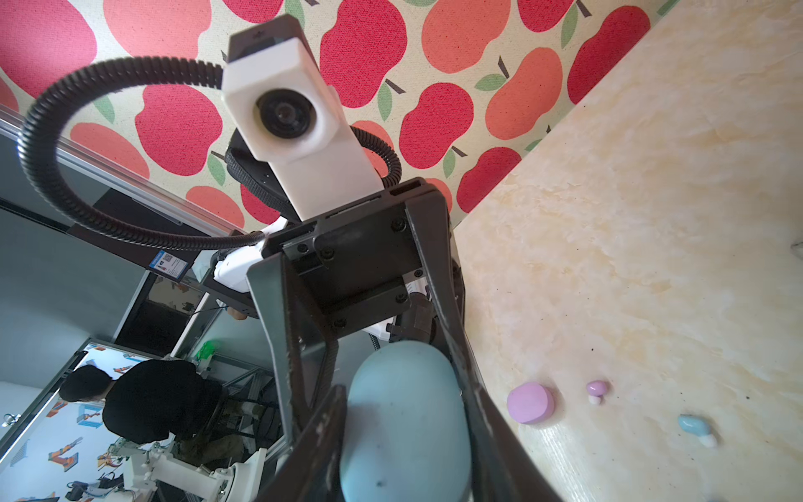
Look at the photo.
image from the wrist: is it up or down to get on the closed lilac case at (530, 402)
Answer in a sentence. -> In the camera picture, the vertical way to aim at the closed lilac case at (530, 402) is down.
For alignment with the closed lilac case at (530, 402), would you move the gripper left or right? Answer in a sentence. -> To line up with the closed lilac case at (530, 402), the gripper must shift right.
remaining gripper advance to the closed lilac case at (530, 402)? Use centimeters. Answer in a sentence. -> For the fingertips to be even with the closed lilac case at (530, 402), the arm must advance 18.1 cm.
